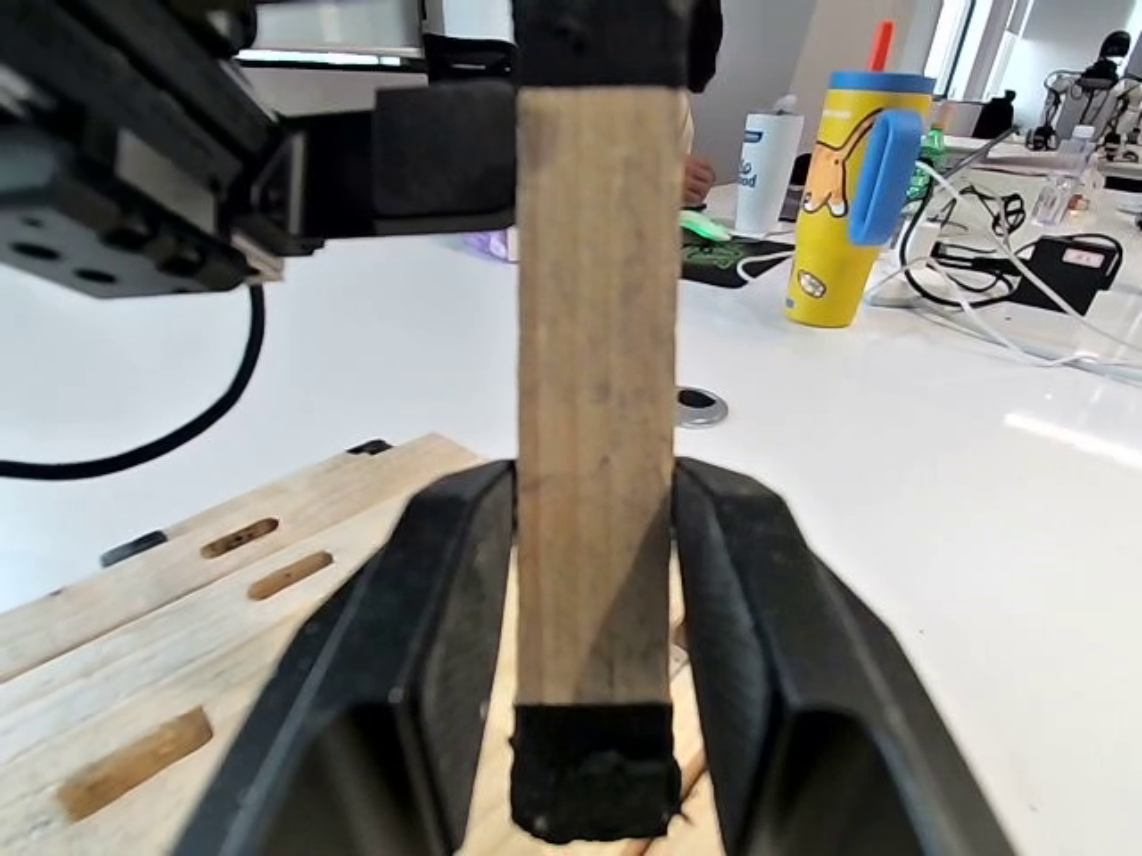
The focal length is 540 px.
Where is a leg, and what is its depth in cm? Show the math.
Location: (600, 339)
Edge pixels: (520, 421), (672, 422)
Apparent span = sqrt((672 - 520)**2 + (422 - 421)**2) = 152 px
True span ~ 2.5 cm
Distance from the camera = focal length * true span / apparent span = 540 * 2.5 / 152 = 8.9 cm
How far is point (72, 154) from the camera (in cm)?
7.5
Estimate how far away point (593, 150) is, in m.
0.086
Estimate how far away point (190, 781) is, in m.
0.149
